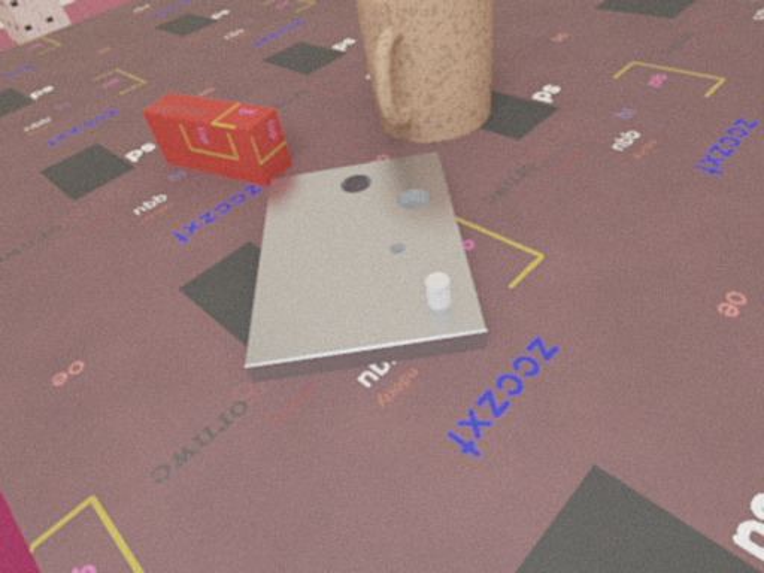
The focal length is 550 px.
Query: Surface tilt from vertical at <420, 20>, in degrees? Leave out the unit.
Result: 0
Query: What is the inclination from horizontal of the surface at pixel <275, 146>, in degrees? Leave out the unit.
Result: 90
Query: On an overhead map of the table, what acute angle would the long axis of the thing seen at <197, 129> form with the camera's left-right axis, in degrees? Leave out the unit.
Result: 30
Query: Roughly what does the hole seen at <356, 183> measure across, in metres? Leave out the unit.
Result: 0.021
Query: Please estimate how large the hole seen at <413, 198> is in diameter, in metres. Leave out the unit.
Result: 0.019
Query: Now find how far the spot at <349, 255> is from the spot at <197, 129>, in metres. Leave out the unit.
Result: 0.165
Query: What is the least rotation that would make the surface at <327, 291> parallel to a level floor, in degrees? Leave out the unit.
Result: 0
